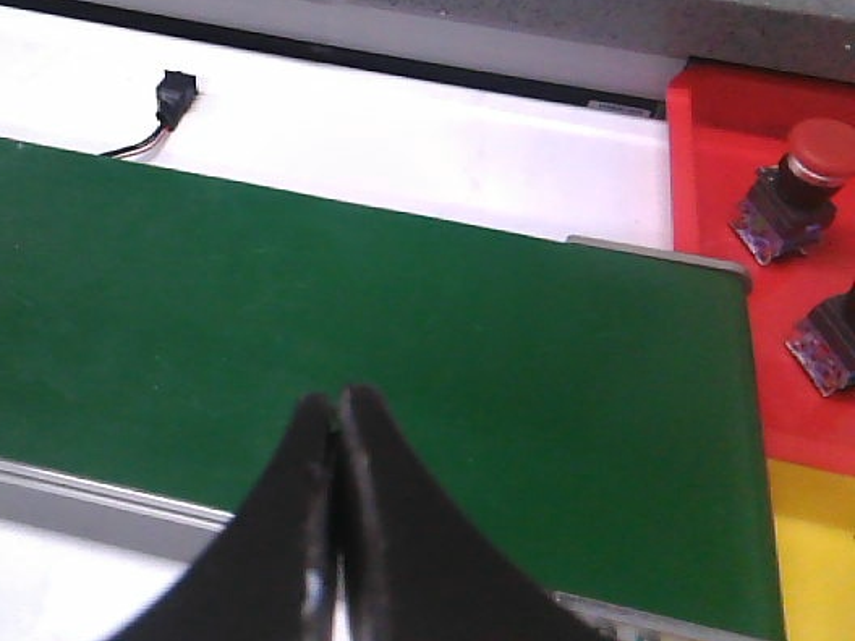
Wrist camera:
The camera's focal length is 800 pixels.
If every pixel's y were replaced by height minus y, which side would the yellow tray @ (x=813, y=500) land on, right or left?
right
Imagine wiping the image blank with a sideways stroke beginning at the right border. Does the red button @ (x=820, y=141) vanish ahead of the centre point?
yes
